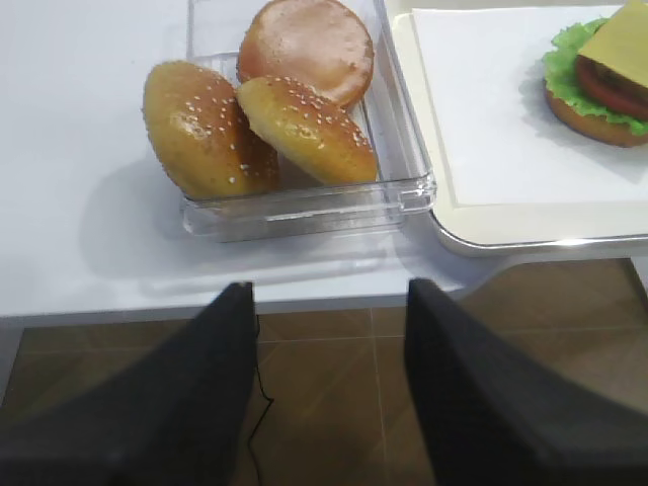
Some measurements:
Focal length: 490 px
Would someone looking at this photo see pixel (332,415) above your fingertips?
no
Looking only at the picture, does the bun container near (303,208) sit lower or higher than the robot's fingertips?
higher
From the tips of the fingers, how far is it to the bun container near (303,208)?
13.4 centimetres
